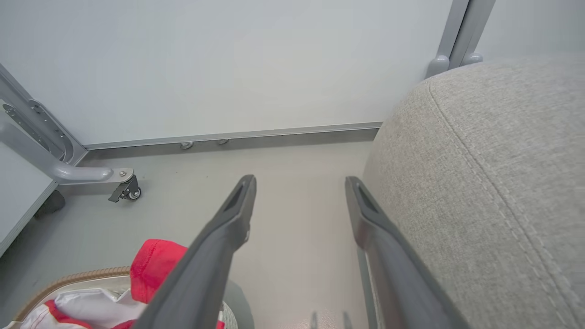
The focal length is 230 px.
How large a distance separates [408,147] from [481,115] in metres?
0.057

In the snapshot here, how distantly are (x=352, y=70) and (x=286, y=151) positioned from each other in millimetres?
272

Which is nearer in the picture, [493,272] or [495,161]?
[493,272]

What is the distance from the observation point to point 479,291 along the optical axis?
117mm

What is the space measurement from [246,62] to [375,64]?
0.876 feet

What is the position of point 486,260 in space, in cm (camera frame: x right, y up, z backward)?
(10.7, -5.4, -11.9)

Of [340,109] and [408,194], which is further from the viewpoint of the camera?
[340,109]

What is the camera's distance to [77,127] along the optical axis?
587 millimetres

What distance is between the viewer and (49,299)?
290 mm

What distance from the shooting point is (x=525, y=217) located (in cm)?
11.4

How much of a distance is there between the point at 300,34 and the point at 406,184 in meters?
0.360

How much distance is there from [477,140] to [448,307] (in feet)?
0.474

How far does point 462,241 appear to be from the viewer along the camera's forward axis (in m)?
0.134

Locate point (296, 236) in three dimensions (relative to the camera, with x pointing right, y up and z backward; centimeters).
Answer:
(1.0, -15.0, -46.2)

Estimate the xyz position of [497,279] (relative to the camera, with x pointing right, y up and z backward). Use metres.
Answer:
(0.108, -0.061, -0.112)

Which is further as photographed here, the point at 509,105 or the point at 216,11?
the point at 216,11

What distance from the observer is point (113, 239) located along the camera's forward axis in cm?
50.7

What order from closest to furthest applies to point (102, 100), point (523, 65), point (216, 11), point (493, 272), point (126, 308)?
point (493, 272), point (523, 65), point (126, 308), point (216, 11), point (102, 100)

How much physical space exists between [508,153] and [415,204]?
68 millimetres

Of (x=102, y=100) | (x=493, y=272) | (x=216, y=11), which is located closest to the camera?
(x=493, y=272)

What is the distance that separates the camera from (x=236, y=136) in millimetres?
606

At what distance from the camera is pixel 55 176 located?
1.717 ft

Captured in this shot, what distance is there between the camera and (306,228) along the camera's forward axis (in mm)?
473
